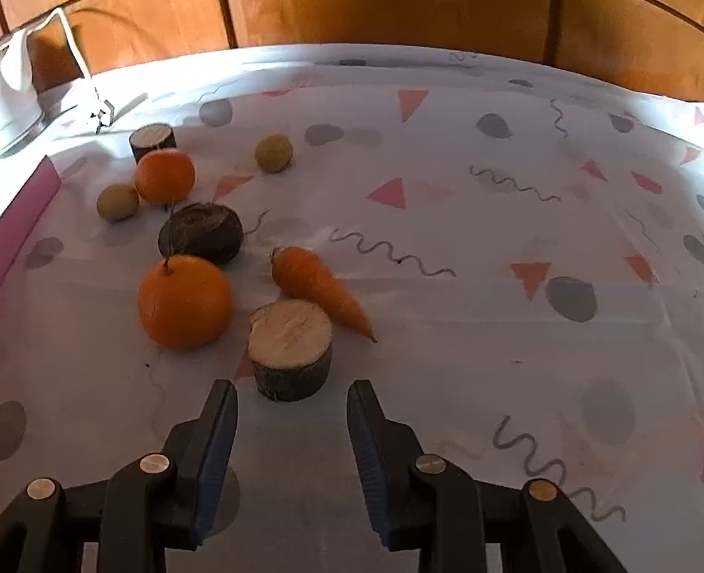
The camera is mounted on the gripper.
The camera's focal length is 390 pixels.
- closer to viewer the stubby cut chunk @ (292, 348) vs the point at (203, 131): the stubby cut chunk @ (292, 348)
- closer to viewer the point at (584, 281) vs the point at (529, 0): the point at (584, 281)
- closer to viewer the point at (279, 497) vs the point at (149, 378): the point at (279, 497)
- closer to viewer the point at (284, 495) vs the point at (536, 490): the point at (536, 490)
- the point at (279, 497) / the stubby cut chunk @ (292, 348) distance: 52 millimeters
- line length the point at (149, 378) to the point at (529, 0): 503 millimeters
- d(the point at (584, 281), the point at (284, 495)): 177 millimeters
